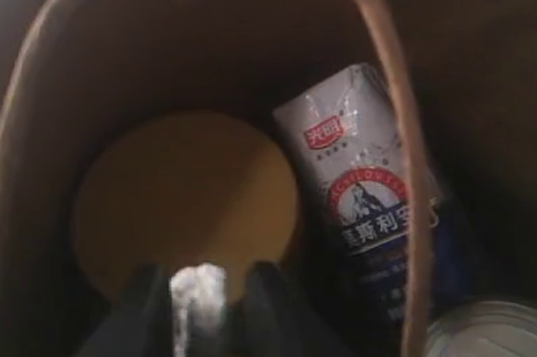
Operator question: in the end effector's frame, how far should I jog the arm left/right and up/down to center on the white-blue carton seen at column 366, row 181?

right: 6.6 cm, down: 3.1 cm

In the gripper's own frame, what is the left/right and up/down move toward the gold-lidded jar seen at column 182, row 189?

left: 0.4 cm, down: 3.7 cm

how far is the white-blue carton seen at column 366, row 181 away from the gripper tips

15.1 cm

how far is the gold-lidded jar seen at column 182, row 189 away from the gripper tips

14.5 cm

